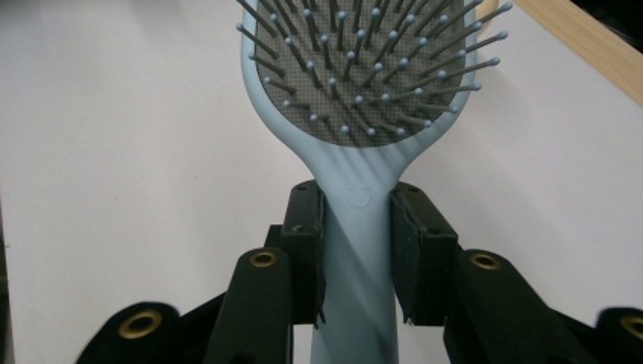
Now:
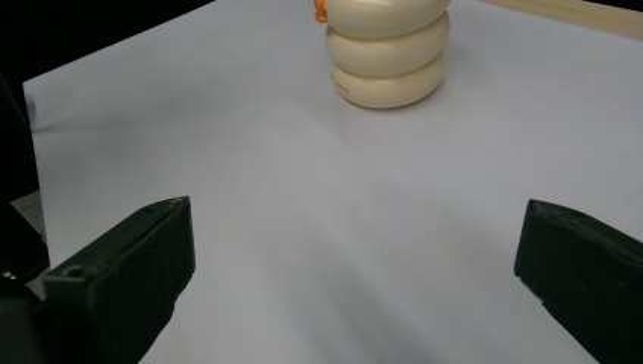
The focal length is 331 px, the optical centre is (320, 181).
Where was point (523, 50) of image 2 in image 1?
[537, 85]
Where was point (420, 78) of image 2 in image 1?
hidden
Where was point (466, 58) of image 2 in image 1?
[479, 75]
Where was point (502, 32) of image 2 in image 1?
[524, 55]
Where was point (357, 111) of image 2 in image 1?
hidden
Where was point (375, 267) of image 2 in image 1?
hidden
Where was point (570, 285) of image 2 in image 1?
on the gripper
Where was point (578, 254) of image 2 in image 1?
on the gripper
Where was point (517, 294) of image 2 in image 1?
[443, 344]
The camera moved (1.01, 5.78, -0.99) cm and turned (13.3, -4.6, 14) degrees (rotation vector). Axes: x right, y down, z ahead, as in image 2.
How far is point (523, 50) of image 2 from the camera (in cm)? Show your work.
In image 1: (537, 85)
Lens distortion: small
Corrected for the turn = (537, 85) rotated by (-13.3, 4.6, -14) degrees = (542, 109)
Parallax in y = 109 - 50 = 59 px
Pixels from centre = 109 - 181 = -72 px
Depth = (focal length * move down - pixels from centre * move ahead) / parallax = (331 * 5.78 - (-72) * (-0.99)) / 59 = (1913.18 - 71.28) / 59 = 1841.9 / 59 = 31.2 cm
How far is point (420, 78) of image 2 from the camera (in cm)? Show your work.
In image 1: hidden, so can't triangulate
Depth by eye ≈ 26.8 cm
